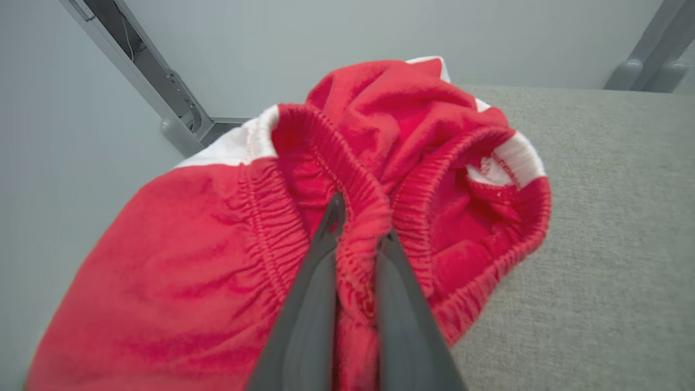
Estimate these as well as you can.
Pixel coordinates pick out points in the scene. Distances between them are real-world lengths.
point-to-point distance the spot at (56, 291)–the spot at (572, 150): 69 cm
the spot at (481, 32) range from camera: 44 cm
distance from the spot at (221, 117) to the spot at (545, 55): 84 cm
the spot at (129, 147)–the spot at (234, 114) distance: 38 cm
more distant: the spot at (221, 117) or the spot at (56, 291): The spot at (221, 117)
